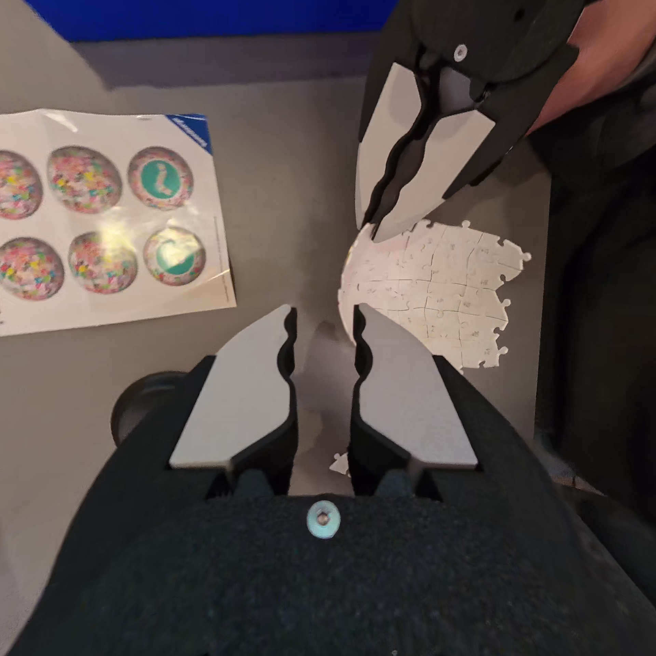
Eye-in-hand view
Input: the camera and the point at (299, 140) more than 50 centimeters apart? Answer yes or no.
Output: no
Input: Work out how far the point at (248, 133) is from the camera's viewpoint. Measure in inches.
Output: Approximately 8.5 inches.
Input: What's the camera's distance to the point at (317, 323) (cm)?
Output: About 24.6 centimeters from the camera.
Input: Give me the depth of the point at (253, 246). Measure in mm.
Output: That's 228 millimeters.
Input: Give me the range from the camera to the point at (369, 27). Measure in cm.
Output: Depth: 21.7 centimeters.
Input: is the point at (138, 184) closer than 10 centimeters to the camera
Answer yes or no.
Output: no
